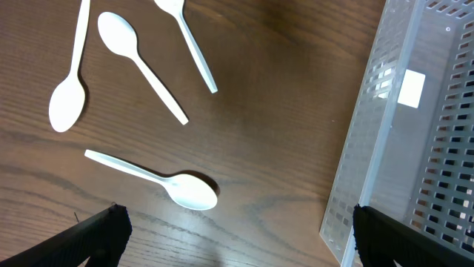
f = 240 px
Starting from the centre of the picture, which direction leads toward the white plastic spoon at [68, 97], left or right?
left

Gripper yanks the white plastic spoon at [68, 97] sideways, camera view: which way does it go, left or right?
right

